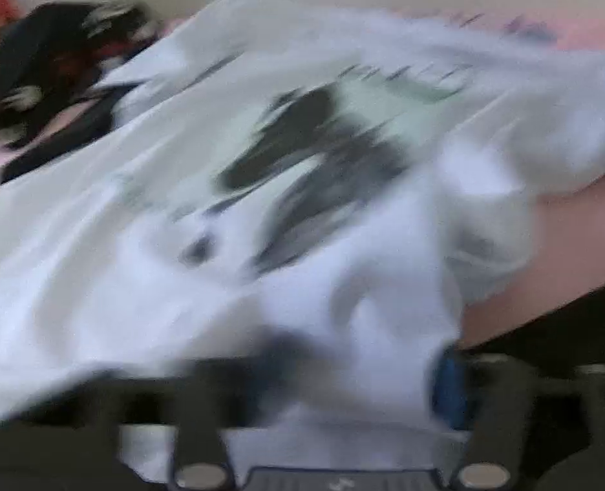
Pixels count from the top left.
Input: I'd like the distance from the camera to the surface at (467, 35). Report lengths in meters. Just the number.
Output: 0.286
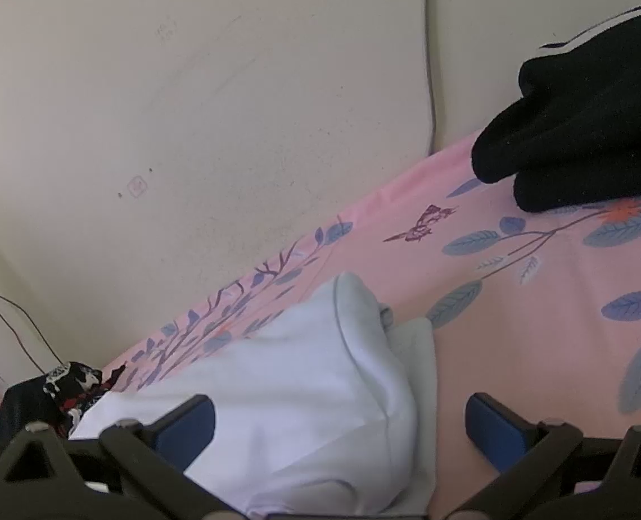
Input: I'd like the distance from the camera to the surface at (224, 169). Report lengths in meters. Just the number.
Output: 0.518
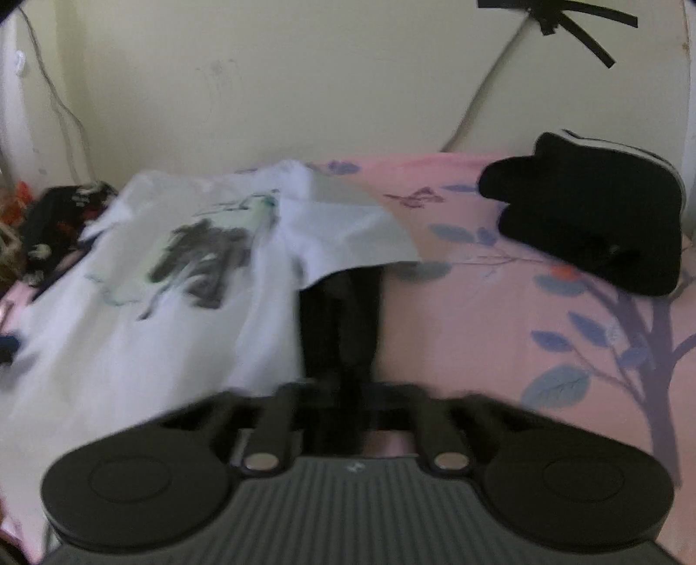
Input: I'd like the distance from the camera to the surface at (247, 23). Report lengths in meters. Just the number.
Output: 0.340
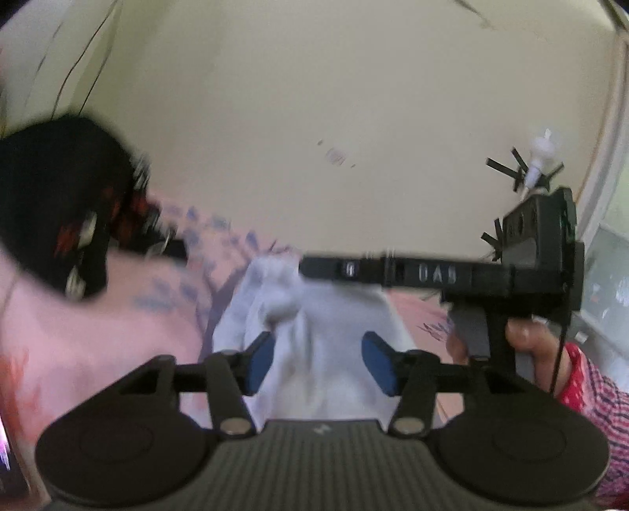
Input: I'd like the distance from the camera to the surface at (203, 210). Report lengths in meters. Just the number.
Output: 0.522
